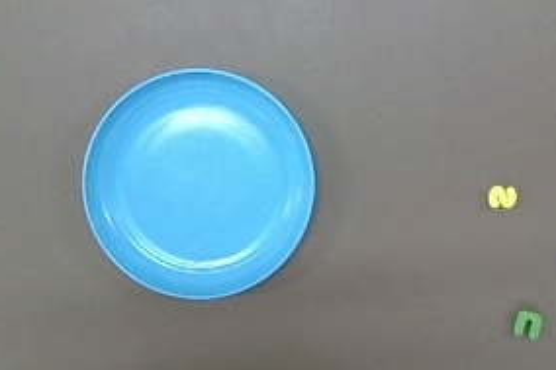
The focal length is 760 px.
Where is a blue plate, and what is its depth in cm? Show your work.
Pixel: (196, 185)
Opposite edges: (83, 184), (316, 184)
Span in the image = 316 - 83 = 233 px
Actual span: about 19.9 cm
Distance = focal length * actual span / span in the image = 760 * 19.9 / 233 = 64.9 cm
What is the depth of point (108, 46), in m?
0.663
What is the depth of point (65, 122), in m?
0.665
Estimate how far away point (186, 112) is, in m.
0.662
